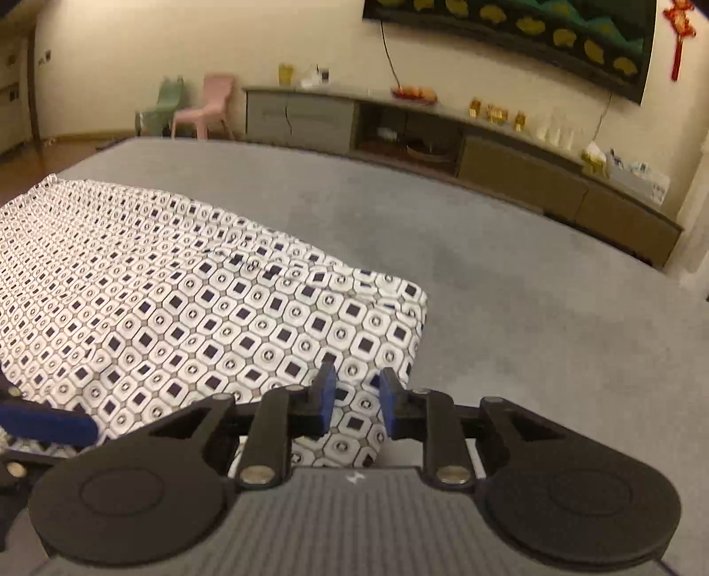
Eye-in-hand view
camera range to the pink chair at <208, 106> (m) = 1.8
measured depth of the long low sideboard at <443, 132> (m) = 1.4
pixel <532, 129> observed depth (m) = 1.3
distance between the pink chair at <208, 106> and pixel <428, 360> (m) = 2.3
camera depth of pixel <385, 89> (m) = 1.5
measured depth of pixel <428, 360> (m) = 0.2
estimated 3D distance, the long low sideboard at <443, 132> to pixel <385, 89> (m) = 0.4
